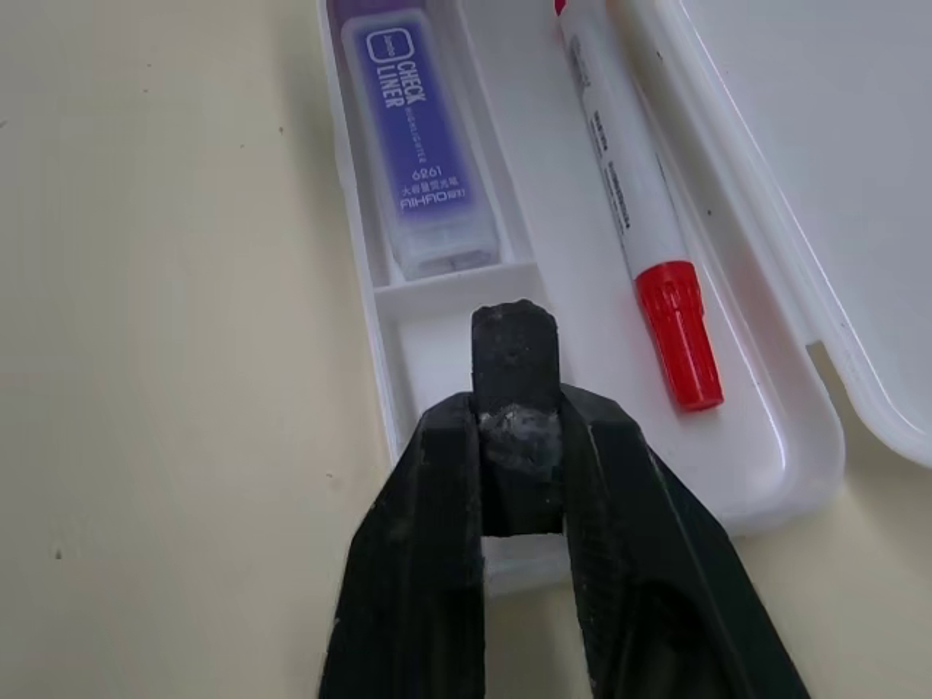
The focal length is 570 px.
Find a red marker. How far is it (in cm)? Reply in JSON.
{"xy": [634, 219], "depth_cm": 14.1}
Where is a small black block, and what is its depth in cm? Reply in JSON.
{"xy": [513, 366], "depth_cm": 9.3}
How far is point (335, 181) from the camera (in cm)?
15.8
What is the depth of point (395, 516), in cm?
7.0
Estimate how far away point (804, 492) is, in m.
0.12
